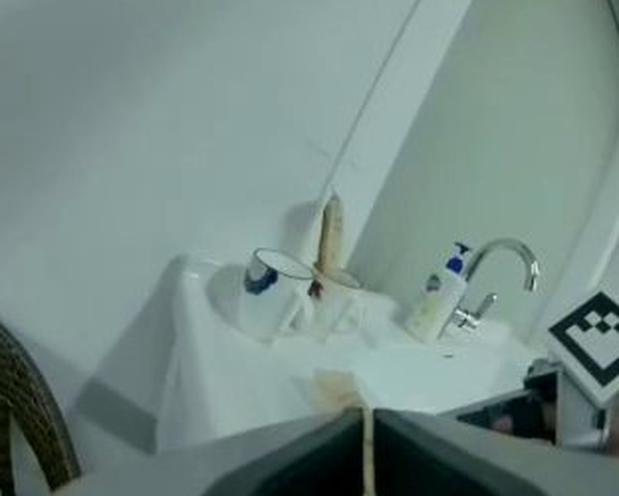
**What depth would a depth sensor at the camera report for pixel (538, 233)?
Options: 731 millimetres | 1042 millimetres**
1042 millimetres

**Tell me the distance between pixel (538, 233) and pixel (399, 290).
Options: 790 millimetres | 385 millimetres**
790 millimetres

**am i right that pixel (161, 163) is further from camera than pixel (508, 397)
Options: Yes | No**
Yes

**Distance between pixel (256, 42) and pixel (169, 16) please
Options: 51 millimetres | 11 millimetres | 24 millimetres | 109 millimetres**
109 millimetres

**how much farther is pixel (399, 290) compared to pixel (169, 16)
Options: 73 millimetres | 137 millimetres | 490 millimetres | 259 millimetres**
490 millimetres

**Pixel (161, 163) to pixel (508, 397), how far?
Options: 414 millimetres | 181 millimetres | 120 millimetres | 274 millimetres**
414 millimetres

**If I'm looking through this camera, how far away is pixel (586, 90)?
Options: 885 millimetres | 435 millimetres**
885 millimetres

